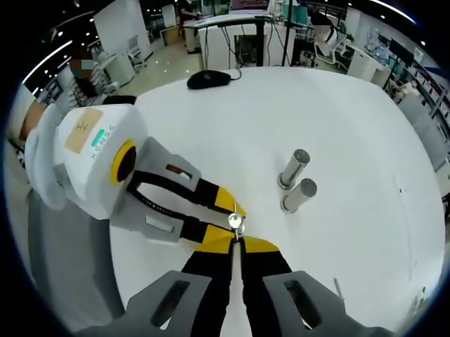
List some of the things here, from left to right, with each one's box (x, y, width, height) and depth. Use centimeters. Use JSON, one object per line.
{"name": "black computer mouse", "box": [187, 70, 44, 20], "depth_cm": 30.7}
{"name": "silver metal cylinder", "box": [277, 150, 33, 40], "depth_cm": 14.5}
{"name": "silver metal cylinder", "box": [281, 178, 36, 35], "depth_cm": 12.8}

